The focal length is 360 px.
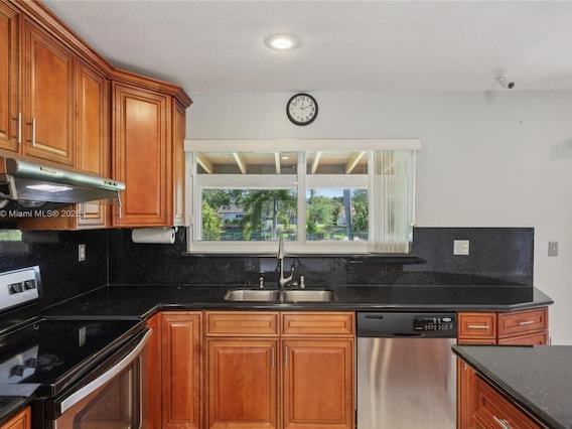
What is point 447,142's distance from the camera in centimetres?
278

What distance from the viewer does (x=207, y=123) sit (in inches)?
108

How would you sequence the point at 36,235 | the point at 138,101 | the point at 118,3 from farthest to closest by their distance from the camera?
the point at 138,101 > the point at 36,235 > the point at 118,3

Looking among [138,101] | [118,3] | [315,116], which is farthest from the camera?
[315,116]

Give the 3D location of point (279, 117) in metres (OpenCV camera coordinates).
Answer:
(-0.05, -0.74, 2.75)

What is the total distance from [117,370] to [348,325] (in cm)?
128

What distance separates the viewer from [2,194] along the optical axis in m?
1.43

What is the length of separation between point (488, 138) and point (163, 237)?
8.28 ft

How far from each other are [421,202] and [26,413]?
2586 mm

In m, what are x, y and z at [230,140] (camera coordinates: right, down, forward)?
(-0.42, -0.56, 2.72)

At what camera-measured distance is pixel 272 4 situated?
1546 millimetres

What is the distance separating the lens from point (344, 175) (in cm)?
283

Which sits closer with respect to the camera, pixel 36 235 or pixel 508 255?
pixel 36 235

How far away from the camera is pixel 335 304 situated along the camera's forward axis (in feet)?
7.09

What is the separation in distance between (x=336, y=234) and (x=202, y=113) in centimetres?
139

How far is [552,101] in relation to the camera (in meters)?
2.77

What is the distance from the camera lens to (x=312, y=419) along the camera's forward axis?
2.16 meters

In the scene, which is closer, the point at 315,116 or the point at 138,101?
the point at 138,101

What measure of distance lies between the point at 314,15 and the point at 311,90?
1.04 m

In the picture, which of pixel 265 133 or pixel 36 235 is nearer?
pixel 36 235

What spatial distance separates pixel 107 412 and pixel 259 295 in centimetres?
129

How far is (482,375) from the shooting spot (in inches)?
49.4

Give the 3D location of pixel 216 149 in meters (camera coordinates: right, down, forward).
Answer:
(-0.53, -0.49, 2.70)
